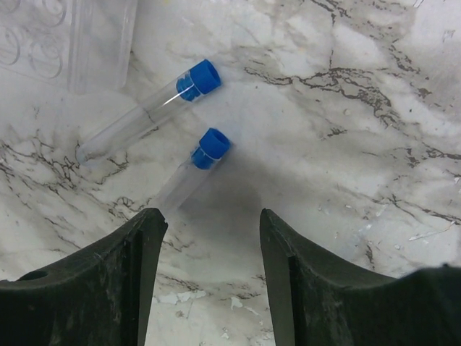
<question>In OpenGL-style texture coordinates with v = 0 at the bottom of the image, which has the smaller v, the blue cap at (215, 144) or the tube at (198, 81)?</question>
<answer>The blue cap.</answer>
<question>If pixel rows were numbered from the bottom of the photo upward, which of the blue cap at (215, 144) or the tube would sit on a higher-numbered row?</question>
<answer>The tube.</answer>
